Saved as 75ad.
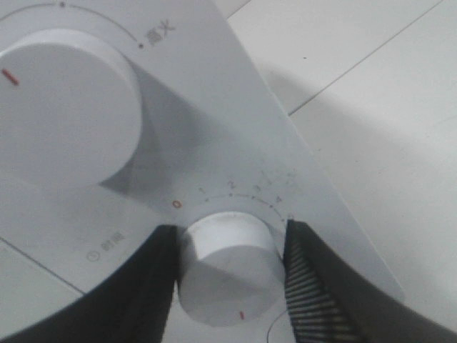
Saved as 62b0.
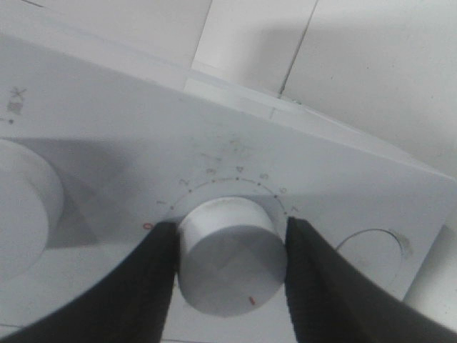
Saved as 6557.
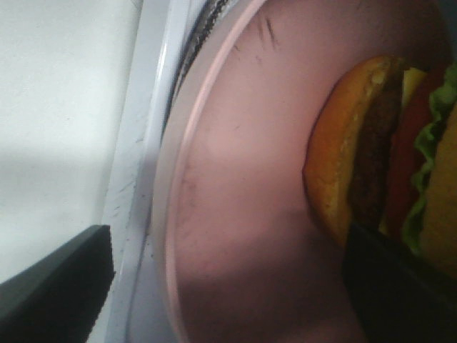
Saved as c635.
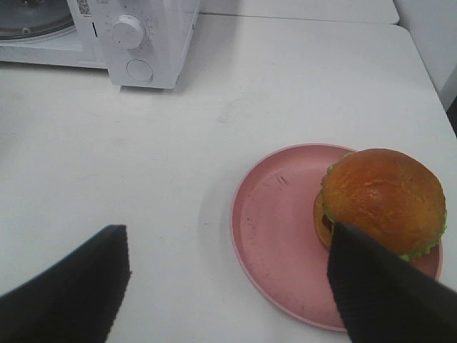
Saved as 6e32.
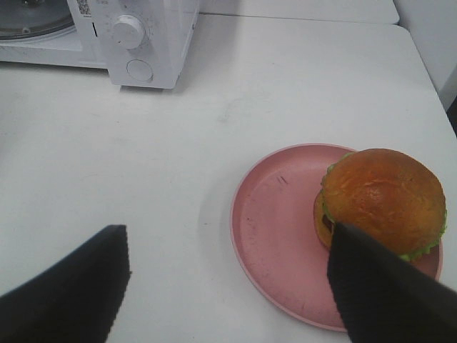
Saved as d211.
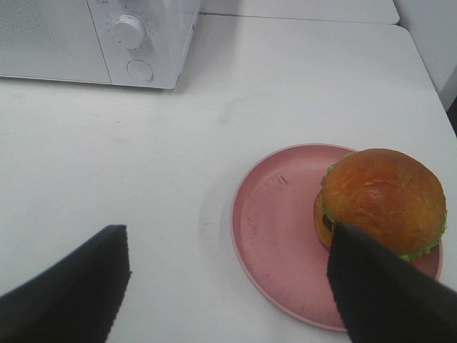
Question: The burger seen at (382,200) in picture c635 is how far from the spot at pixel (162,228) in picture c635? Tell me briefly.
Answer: About 23.5 centimetres.

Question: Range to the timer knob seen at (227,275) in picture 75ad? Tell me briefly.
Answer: Looks like 11.1 centimetres.

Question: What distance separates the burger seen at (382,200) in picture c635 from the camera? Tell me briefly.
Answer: Roughly 26.9 centimetres.

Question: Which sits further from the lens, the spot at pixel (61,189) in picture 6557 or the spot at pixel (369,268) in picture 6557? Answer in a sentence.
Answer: The spot at pixel (61,189) in picture 6557 is more distant.

